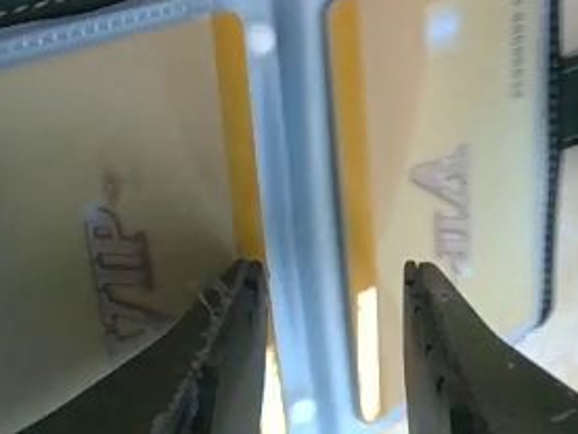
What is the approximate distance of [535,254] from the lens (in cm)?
20.2

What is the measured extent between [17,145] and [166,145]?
0.023 metres

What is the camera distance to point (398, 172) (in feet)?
0.546

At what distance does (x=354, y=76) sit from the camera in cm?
15.4

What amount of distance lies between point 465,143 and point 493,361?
0.263ft

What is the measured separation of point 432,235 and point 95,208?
0.073 meters

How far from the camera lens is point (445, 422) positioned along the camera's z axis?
100mm

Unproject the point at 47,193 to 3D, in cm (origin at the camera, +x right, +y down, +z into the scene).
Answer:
(-3.3, -0.3, 12.6)

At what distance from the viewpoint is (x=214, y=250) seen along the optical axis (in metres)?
0.148

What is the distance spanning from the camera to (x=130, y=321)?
0.462 ft

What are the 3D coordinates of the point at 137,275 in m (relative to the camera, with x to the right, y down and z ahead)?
(-0.023, 0.009, 0.139)

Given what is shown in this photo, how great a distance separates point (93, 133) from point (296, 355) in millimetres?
60

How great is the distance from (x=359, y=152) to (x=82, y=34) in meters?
0.055

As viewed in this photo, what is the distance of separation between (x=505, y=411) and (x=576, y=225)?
0.485 ft

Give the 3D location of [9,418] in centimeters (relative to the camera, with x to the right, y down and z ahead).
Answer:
(-4.0, 2.8, 13.2)

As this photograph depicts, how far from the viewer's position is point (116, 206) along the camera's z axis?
0.439 ft

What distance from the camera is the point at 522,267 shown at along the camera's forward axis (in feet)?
0.657

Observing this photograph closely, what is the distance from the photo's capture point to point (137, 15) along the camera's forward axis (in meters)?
0.128
